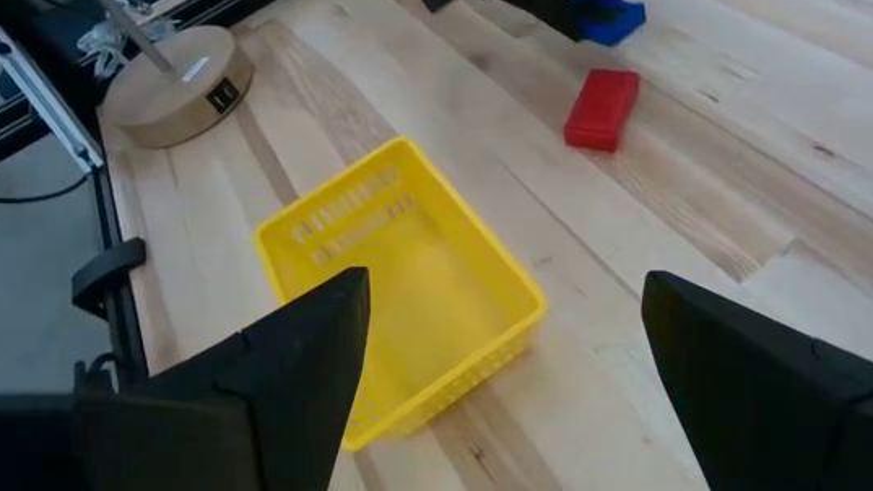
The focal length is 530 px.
Looking at this image, is the red charger block located at (594, 127) placed to the right or the left of the yellow tray located at (387, 221)?
Right

Please state whether the yellow tray located at (387, 221) is down or up from the red charger block located at (594, 127) in the image frame.
Down

